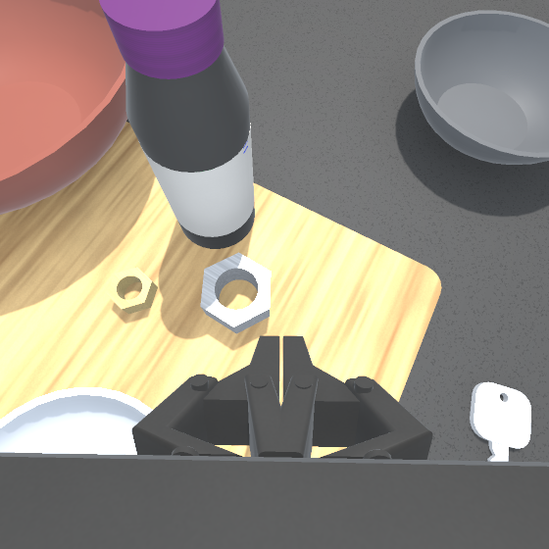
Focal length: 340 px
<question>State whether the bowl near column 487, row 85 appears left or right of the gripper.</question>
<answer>right</answer>
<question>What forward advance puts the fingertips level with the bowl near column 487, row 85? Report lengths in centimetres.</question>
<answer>16.9</answer>
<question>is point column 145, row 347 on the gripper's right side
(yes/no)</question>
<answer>No.</answer>
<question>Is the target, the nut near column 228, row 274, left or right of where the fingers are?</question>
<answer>left</answer>
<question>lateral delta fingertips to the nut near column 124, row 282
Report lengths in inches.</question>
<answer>left by 3.1</answer>
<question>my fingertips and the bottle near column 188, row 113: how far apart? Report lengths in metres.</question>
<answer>0.081</answer>
